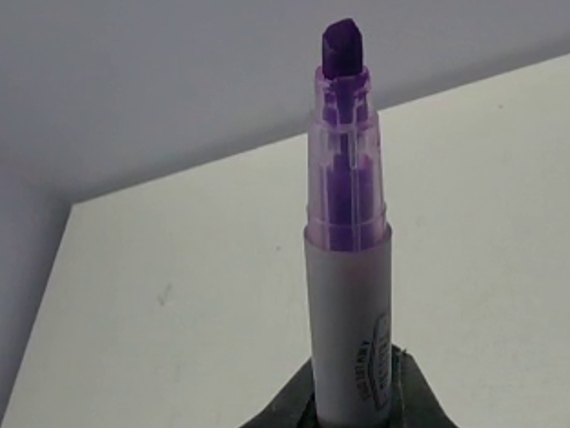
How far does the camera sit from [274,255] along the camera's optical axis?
2.446ft

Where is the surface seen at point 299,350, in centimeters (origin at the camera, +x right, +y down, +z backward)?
(1.4, 12.7, -66.1)

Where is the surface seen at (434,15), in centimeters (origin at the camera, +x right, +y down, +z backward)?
(13.3, -17.6, -64.1)

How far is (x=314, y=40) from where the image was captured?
0.703 meters

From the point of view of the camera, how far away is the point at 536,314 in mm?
523

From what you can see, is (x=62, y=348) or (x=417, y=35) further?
(x=62, y=348)

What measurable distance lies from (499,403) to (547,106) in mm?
267

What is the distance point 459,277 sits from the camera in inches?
23.06

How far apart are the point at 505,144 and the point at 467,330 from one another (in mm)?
175

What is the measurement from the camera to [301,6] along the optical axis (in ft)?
2.186

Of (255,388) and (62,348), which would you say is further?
(62,348)

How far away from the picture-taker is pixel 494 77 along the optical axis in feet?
2.200

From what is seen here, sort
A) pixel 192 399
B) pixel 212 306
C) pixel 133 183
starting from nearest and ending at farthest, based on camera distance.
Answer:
1. pixel 192 399
2. pixel 212 306
3. pixel 133 183

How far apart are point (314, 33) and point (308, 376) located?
601 mm

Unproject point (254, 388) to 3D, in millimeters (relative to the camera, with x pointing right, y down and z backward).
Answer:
(-29, 165, -675)

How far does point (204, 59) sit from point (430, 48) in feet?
0.759

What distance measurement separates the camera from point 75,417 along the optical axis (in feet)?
2.718

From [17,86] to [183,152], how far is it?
0.193 meters

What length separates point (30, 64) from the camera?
2.718 feet

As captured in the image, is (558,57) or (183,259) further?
(183,259)

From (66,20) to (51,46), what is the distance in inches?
1.99

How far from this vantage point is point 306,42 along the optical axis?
27.76 inches

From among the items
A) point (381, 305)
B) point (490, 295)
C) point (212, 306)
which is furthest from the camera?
point (212, 306)
